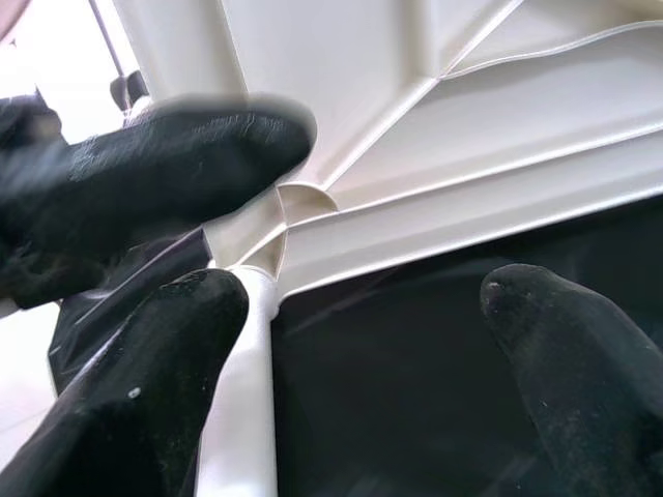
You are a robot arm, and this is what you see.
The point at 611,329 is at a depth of 0.065m.
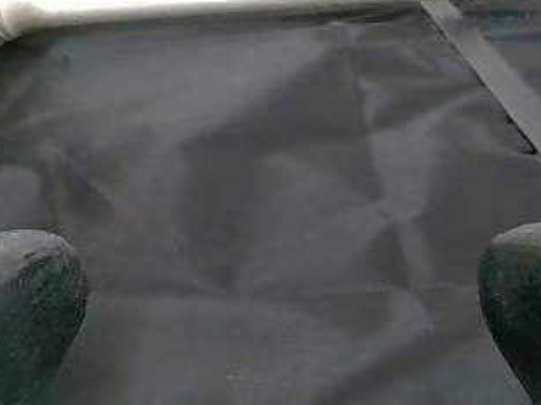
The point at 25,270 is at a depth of 0.079m.
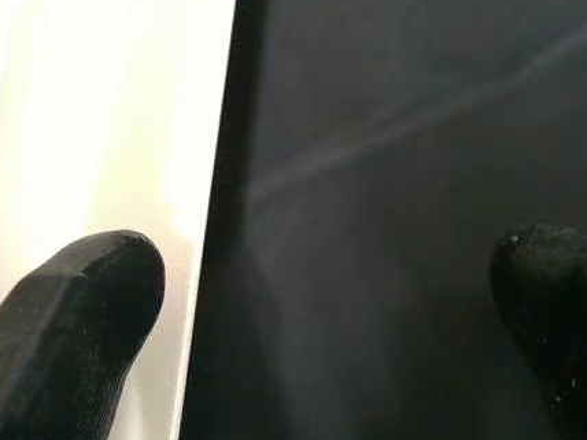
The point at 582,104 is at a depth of 0.120m.
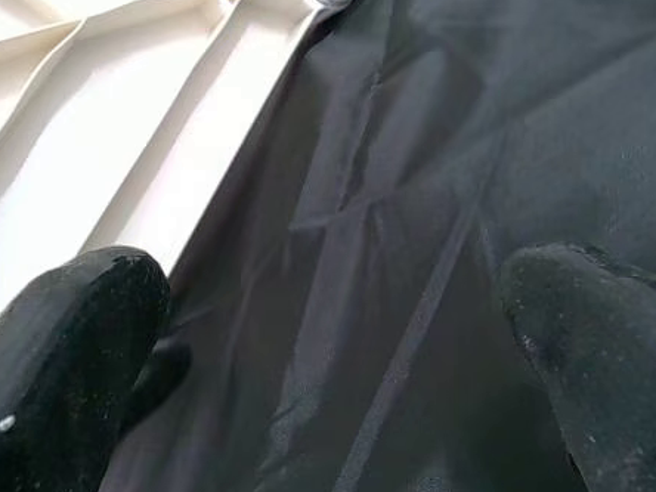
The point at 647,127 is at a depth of 0.148m.
